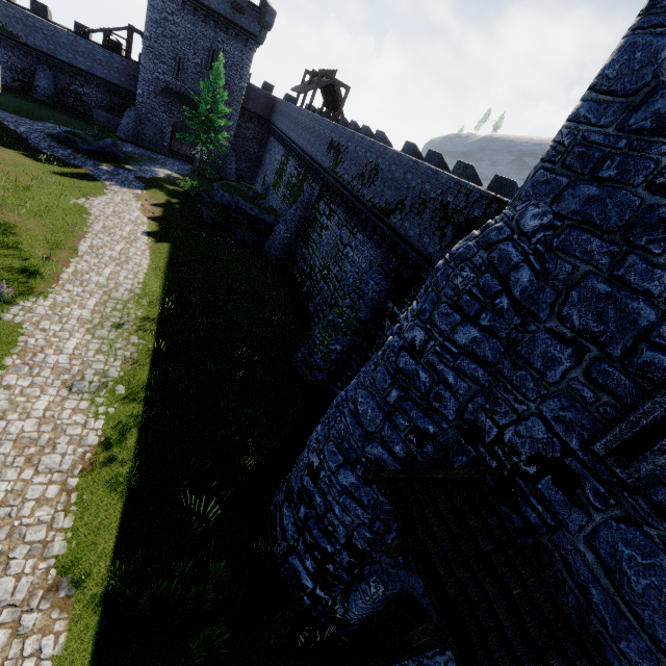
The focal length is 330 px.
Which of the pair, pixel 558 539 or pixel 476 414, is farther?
pixel 476 414

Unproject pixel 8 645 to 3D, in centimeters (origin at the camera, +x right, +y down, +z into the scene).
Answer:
(-577, 557, 593)

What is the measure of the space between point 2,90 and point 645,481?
170 feet

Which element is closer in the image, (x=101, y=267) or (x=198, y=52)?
(x=101, y=267)

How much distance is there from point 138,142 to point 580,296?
45.0 m

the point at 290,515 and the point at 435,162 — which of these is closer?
the point at 290,515

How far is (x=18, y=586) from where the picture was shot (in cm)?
654

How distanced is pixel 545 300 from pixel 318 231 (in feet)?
60.3

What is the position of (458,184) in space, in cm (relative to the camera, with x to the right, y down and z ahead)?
(410, -485, 1090)

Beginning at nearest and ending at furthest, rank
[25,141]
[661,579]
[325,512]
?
[661,579] → [325,512] → [25,141]

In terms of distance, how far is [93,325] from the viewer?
1280 cm

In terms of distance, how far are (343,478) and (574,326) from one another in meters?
5.41

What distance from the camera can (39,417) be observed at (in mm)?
9203

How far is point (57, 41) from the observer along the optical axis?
3275 centimetres

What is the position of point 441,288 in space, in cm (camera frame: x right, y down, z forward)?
(206, -84, 631)

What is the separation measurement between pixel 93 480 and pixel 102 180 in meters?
24.3

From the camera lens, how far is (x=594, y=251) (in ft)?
15.4

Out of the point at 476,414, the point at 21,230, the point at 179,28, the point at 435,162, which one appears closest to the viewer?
the point at 476,414

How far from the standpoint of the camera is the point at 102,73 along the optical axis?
35000mm

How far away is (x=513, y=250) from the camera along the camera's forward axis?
553cm

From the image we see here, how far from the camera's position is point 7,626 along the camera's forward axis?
6090mm

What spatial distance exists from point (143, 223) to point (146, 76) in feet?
77.3

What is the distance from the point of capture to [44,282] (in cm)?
1345
